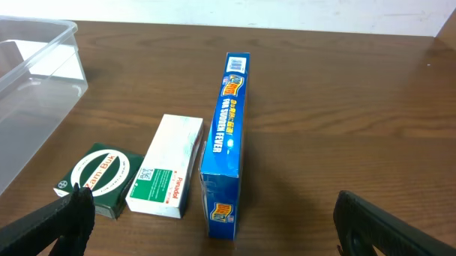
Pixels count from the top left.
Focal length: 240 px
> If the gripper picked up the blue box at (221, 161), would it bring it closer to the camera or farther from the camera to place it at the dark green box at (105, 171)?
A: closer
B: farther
B
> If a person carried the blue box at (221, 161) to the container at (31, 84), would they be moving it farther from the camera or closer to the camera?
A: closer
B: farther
B
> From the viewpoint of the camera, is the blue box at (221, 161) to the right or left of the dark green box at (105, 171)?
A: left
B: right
B
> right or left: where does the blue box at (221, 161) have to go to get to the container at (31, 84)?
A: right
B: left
B
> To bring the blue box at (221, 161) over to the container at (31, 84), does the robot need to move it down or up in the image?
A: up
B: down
A
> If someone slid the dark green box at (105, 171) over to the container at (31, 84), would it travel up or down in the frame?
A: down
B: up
B
